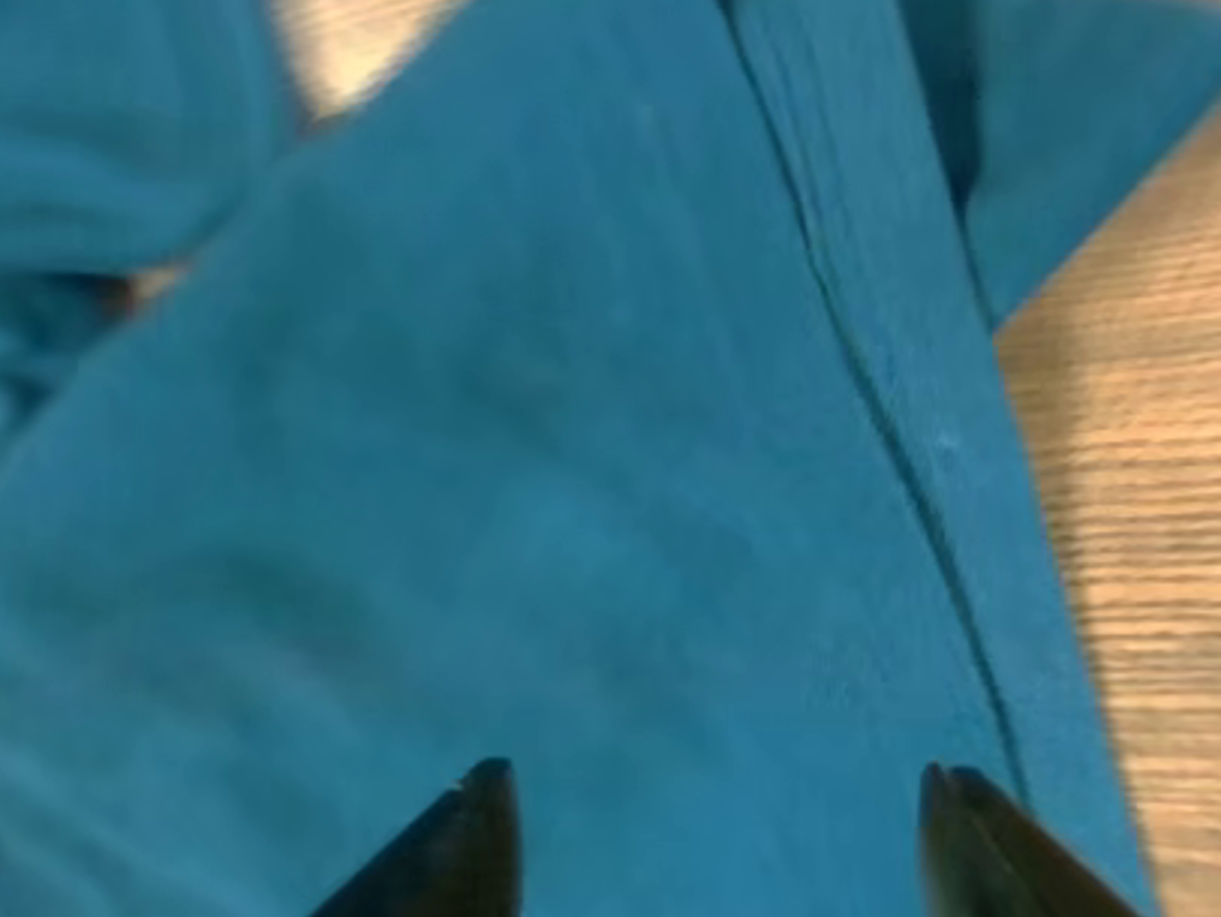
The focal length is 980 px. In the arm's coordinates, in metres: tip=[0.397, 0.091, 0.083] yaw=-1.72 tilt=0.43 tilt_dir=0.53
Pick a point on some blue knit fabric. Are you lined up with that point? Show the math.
Blue knit fabric: at (527, 482)
Spot straight below the gripper: (883, 590)
Offset right in the image ≈ -0.074 m
Offset up in the image ≈ 0.017 m
Image right, in the arm's axes = (cos(yaw), sin(yaw)) = (cos(-1.72), sin(-1.72)) = (-0.149, -0.989)
Image up, in the arm's axes = (-sin(yaw), cos(yaw)) = (0.989, -0.149)
Move = offset right × image right + offset up × image up = -0.074 × (-0.149, -0.989) + 0.017 × (0.989, -0.149) = (0.028, 0.071) m
New position = tip + move = (0.397, 0.091) + (0.028, 0.071) = (0.425, 0.162) m
Length of the move = √(0.028² + 0.071²) = 0.076 m
Lined up (within 0.02 m)? 0.076 ≥ 0.02, so no
